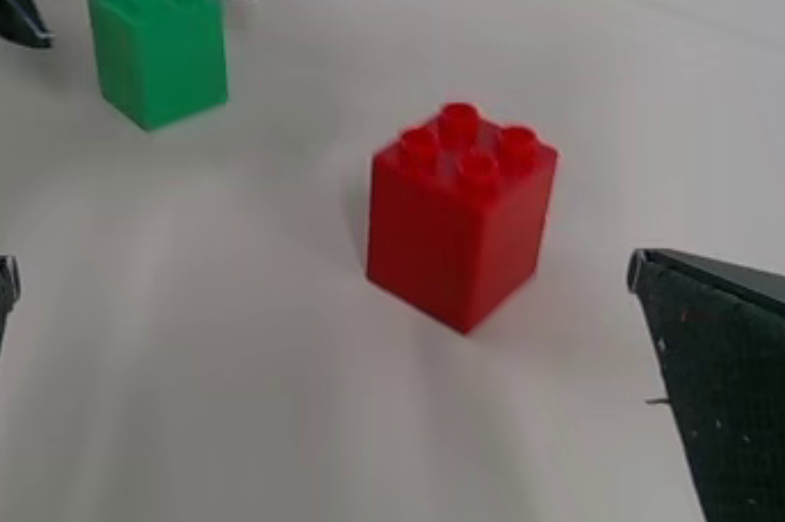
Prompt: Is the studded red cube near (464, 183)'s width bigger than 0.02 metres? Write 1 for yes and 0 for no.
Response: 1

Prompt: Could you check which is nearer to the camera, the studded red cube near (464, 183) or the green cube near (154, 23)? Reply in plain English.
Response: That's the studded red cube.

